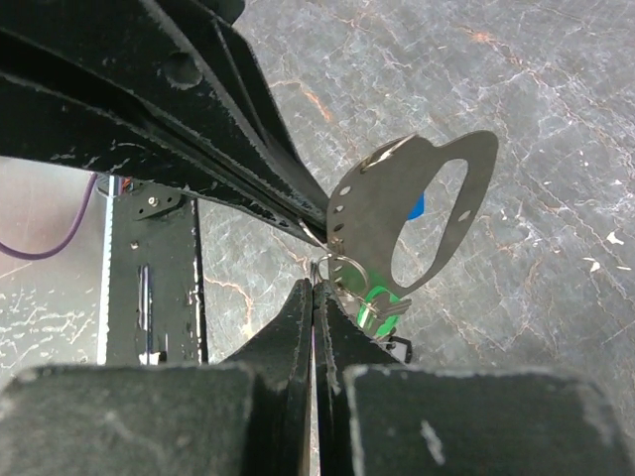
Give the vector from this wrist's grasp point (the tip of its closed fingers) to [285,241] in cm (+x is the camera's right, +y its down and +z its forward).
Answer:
(-3.0, -1.4, 26.5)

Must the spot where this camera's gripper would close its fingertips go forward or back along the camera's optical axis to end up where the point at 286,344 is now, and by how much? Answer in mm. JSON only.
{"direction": "back", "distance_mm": 61}

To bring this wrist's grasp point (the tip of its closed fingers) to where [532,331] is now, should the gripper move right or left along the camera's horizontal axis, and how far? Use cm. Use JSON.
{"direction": "right", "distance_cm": 15.6}

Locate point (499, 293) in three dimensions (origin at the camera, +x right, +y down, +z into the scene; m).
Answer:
(0.139, 0.042, 0.325)

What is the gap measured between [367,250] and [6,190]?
673 mm

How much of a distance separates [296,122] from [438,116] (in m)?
0.151

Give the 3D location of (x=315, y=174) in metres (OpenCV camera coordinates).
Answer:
(-0.002, -0.064, 0.431)

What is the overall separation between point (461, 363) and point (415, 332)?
0.041 m

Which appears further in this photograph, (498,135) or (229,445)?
(498,135)

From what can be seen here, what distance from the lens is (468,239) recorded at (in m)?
0.348

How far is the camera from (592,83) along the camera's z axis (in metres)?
0.357

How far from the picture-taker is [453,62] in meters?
0.417

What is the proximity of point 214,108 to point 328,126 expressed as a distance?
0.352 metres

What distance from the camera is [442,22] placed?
0.441 m

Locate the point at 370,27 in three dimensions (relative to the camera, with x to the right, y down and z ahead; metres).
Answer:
(0.059, -0.235, 0.477)

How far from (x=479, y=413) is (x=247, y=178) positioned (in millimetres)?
104

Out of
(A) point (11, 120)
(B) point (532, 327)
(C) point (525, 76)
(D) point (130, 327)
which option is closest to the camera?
(A) point (11, 120)

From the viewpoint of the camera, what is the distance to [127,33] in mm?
86

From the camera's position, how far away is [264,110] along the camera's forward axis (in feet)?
0.502

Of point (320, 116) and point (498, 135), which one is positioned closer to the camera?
point (498, 135)

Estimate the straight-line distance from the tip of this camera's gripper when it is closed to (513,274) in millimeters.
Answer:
233

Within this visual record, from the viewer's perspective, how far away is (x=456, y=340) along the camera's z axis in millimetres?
324

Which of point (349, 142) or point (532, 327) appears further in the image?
point (349, 142)

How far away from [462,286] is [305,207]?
0.771ft

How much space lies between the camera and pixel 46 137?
0.093 meters

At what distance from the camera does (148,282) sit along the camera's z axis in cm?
45.7

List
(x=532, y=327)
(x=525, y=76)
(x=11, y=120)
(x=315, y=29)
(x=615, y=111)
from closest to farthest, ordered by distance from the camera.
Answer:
(x=11, y=120) < (x=532, y=327) < (x=615, y=111) < (x=525, y=76) < (x=315, y=29)
